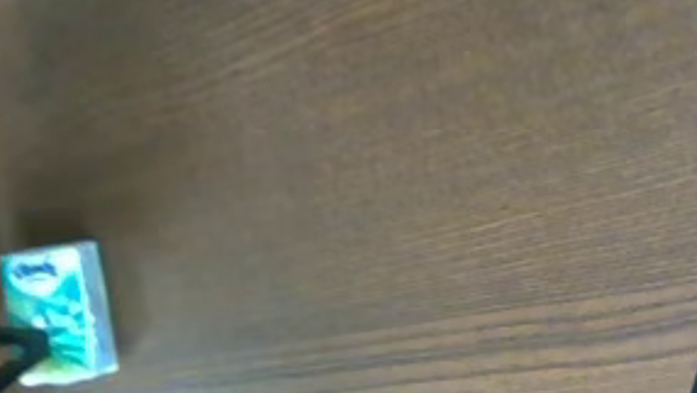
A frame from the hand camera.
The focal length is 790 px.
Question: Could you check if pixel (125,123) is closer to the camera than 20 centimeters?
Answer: No

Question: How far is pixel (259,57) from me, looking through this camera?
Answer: 39.9 centimeters

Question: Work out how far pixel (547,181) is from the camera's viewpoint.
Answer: 34.9 centimeters

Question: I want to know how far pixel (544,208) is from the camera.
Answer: 35.2 centimeters

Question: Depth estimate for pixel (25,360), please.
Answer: 43.5 centimeters

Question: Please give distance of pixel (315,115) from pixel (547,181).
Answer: 11.5 centimeters

